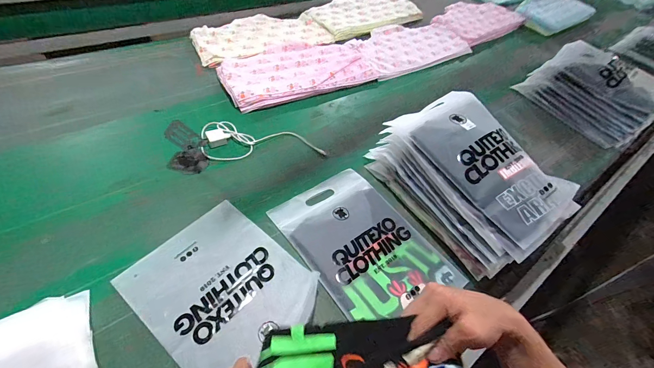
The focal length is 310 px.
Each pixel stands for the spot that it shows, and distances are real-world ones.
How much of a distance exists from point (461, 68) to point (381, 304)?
37.14 inches

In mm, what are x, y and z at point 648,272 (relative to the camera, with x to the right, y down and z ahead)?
(620, 171, 593)

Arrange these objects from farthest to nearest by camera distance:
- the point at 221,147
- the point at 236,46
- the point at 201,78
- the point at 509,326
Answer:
the point at 236,46, the point at 201,78, the point at 221,147, the point at 509,326

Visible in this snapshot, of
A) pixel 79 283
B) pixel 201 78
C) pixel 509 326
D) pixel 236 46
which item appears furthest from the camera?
pixel 236 46

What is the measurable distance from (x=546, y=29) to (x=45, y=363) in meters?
2.223

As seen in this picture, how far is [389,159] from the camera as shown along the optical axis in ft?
2.298

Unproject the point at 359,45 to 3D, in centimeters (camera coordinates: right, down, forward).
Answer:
(12.3, -51.9, 115.3)

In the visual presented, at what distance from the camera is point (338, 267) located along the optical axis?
23.51 inches

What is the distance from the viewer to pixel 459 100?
0.706m

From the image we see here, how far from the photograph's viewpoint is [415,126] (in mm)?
637

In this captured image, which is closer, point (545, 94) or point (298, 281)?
point (298, 281)

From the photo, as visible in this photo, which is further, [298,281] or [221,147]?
[221,147]

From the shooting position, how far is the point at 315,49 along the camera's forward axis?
1089 mm

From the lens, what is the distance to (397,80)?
108.6 cm

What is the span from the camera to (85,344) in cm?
44.7

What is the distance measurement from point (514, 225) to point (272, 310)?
45.0cm

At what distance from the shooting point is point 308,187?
73.0 cm

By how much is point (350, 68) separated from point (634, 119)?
87.7 centimetres

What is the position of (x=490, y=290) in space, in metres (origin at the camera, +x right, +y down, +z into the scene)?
(0.345, 0.225, 0.647)

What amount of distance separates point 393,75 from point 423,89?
0.401 ft

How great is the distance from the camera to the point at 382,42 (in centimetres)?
121.4

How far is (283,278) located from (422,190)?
0.336 m

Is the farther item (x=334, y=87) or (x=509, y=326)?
(x=334, y=87)
